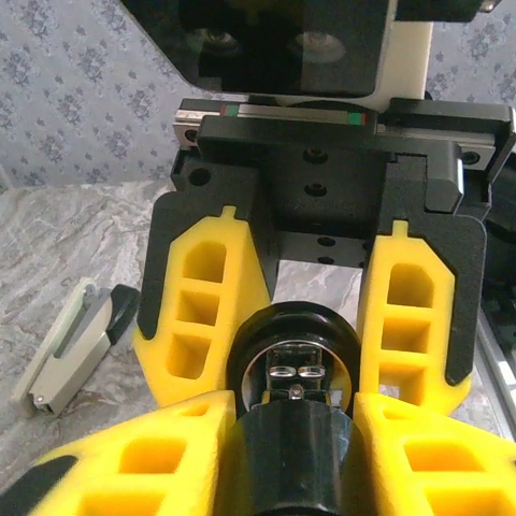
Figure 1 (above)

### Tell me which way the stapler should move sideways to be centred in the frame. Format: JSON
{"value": "right"}

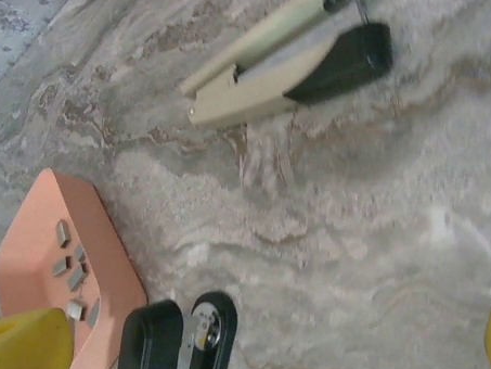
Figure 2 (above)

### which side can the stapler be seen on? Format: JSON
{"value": "right"}

